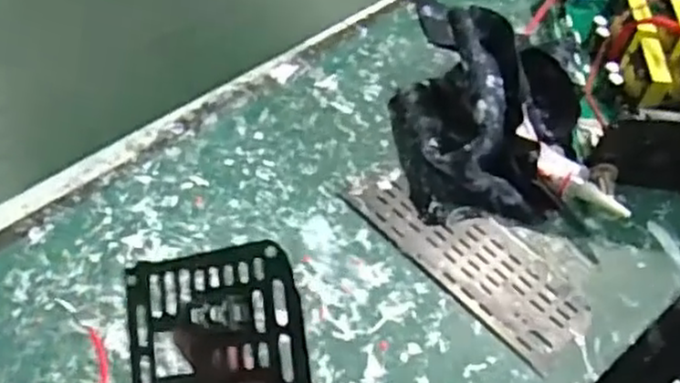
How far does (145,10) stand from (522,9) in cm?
65.2

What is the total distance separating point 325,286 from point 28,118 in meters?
0.75

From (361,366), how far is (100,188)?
7.29 inches

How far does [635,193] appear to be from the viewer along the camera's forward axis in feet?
1.53

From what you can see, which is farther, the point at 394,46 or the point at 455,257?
the point at 394,46

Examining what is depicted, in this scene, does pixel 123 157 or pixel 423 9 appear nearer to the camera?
pixel 123 157

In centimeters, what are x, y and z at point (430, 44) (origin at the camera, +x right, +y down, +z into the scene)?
(6.5, -10.6, 52.4)

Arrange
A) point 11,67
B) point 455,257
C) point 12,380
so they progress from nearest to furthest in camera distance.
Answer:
point 12,380, point 455,257, point 11,67

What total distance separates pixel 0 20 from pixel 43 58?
73mm

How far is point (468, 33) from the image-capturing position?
443mm

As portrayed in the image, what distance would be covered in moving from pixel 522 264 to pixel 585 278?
3.8 centimetres

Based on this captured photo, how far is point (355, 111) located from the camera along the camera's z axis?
0.48 metres

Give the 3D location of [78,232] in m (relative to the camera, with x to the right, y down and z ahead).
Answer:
(-0.148, 0.023, 0.414)

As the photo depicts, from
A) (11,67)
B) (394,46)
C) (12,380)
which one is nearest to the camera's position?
(12,380)

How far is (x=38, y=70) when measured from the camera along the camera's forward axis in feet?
3.30

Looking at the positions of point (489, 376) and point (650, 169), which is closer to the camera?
point (489, 376)

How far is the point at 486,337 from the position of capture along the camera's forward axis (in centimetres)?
40.1

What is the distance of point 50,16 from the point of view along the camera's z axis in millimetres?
993

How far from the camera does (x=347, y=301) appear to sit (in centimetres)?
40.6

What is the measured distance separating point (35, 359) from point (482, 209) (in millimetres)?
262

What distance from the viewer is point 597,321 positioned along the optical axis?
1.357ft

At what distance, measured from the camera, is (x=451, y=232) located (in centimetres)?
43.4

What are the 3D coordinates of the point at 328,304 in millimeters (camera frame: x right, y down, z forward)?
(-7, 62, 404)
